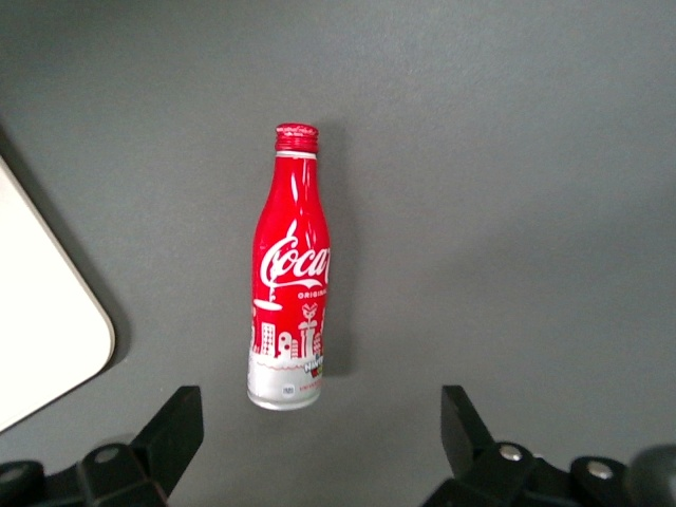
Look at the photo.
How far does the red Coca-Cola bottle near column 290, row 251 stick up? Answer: 5.3 cm
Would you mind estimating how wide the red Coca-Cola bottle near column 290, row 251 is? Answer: 4.8 cm
